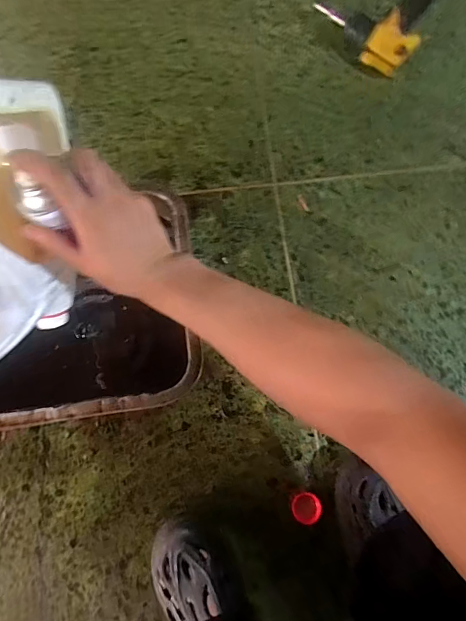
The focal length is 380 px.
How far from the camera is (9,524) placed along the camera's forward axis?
0.614 metres

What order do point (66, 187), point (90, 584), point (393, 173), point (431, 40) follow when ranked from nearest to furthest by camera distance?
1. point (66, 187)
2. point (90, 584)
3. point (393, 173)
4. point (431, 40)

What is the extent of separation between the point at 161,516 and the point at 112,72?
873 mm

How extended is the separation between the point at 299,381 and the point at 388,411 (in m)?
0.074

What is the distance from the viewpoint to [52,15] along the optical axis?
834 millimetres

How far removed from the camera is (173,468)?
0.639 meters

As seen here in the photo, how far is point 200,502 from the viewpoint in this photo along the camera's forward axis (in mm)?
626

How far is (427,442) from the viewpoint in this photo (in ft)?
0.850

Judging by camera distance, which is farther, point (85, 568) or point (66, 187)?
point (85, 568)

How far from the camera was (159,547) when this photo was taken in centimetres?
56.1

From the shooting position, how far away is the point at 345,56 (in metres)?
0.829

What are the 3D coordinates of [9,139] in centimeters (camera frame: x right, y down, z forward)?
(-27.1, -20.8, 46.6)

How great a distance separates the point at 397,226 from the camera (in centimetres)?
72.9

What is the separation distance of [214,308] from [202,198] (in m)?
0.468

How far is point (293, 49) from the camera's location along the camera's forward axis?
837 millimetres

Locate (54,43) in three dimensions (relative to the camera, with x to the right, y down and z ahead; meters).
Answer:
(-0.383, -0.571, 0.821)

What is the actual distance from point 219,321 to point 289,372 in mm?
76

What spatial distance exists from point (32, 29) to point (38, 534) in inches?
39.34

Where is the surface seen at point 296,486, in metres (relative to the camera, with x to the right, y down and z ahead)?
(0.105, 0.289, 0.630)

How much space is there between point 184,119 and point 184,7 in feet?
0.912

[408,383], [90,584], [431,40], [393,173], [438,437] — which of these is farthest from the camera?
[431,40]

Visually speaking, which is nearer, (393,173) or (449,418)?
(449,418)

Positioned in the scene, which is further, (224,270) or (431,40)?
(431,40)
